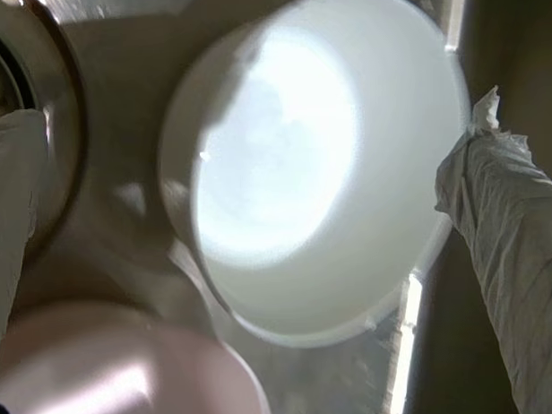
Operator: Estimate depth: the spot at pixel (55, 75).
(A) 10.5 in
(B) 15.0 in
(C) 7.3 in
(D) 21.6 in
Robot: (C) 7.3 in
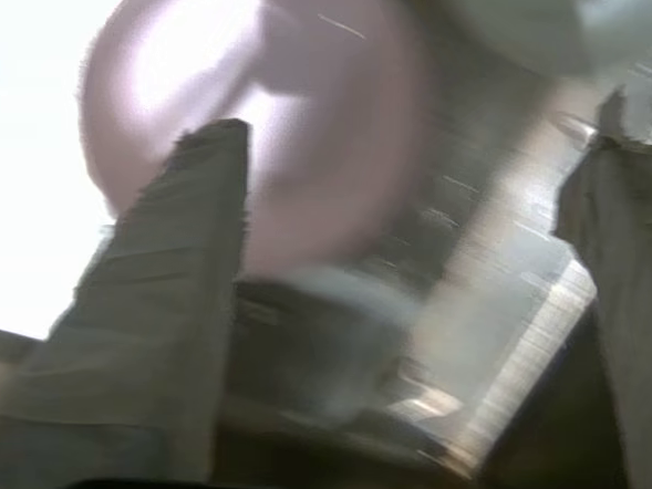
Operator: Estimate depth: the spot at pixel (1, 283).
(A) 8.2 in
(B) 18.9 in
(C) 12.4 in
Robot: (C) 12.4 in
